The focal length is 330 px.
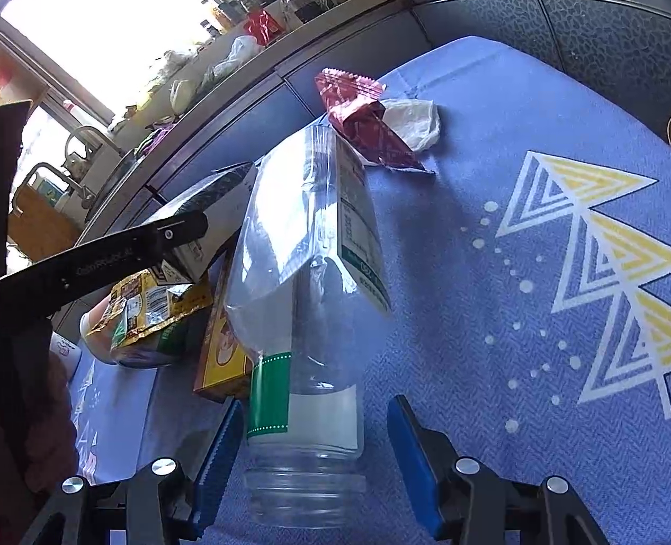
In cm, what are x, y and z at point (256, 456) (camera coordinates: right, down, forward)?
(-2.4, 5.5, 8.5)

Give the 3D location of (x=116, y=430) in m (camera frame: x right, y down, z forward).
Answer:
(-0.226, 0.155, 0.249)

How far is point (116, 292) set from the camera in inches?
9.34

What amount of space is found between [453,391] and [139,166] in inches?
29.34

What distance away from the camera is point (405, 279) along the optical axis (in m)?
0.157

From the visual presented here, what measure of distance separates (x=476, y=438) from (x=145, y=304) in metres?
0.233

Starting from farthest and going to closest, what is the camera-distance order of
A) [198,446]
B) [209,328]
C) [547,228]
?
1. [209,328]
2. [547,228]
3. [198,446]

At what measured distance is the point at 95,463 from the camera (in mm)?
245

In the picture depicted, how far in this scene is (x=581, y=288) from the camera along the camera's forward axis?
10.2 cm

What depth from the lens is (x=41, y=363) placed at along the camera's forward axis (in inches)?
4.10

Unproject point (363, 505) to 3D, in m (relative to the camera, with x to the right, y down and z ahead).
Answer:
(0.012, 0.089, 0.102)

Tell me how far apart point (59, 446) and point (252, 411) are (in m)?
0.127

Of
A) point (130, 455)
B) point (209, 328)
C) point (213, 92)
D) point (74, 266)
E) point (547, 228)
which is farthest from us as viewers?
point (213, 92)

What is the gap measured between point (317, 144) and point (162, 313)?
6.14 inches

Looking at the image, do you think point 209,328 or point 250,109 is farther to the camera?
point 250,109

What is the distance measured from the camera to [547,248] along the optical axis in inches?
4.74

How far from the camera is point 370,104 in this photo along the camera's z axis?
0.491 ft

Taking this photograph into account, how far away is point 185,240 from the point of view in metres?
0.176

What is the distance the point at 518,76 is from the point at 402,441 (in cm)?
27.5

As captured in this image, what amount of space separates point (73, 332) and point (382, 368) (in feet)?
3.285

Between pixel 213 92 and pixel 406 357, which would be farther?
pixel 213 92

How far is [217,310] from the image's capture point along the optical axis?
19.3 centimetres

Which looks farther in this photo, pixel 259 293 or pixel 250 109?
pixel 250 109
